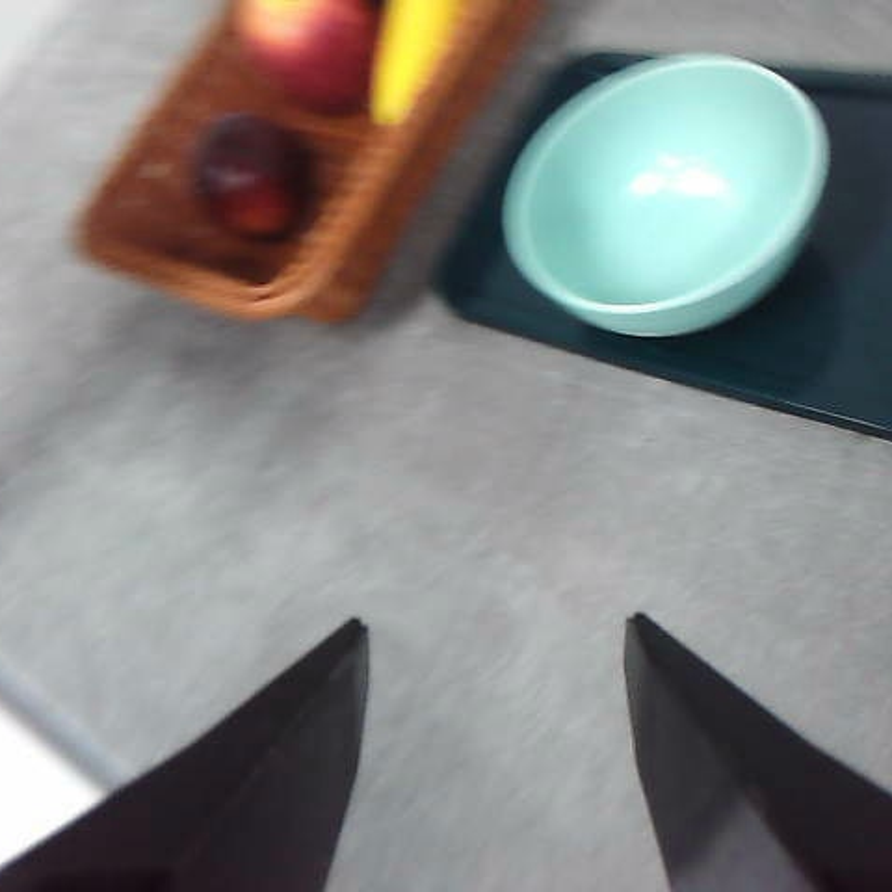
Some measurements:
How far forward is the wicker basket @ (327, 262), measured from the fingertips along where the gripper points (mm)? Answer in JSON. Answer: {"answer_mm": 283}
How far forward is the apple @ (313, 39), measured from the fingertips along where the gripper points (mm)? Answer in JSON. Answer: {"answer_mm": 394}
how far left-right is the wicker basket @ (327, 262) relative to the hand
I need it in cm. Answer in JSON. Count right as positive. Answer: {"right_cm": -7.6}
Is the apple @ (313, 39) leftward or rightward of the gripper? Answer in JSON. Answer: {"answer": "left"}
